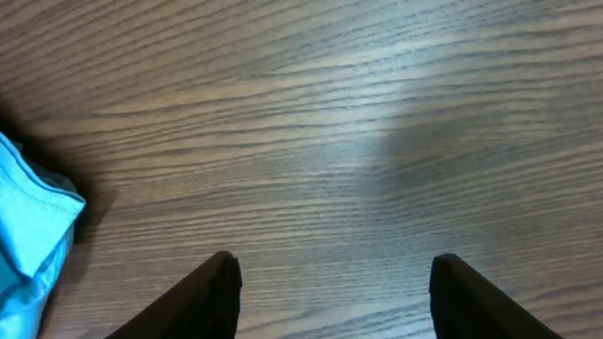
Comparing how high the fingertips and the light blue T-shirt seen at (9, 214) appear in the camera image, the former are lower.
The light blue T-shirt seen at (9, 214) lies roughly 0.29 m from the fingertips.
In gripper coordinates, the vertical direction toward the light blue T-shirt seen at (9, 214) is down.
